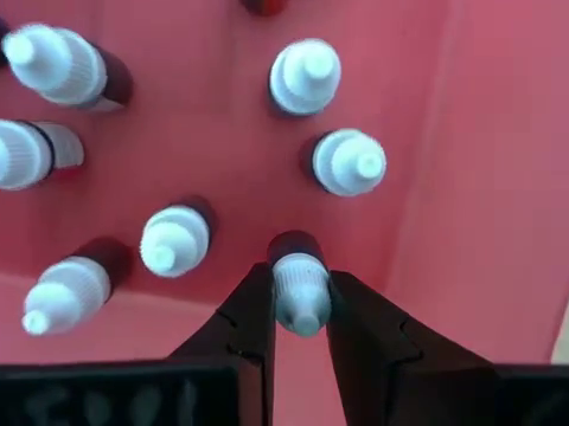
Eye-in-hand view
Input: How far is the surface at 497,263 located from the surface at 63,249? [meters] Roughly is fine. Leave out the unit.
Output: 0.16
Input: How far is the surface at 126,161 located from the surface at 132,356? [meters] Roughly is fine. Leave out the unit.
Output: 0.07
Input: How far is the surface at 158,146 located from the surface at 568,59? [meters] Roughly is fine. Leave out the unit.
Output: 0.15
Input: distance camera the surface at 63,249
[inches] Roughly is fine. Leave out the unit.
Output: 5
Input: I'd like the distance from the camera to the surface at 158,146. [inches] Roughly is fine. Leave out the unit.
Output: 5
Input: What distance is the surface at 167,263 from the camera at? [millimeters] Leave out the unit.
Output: 92
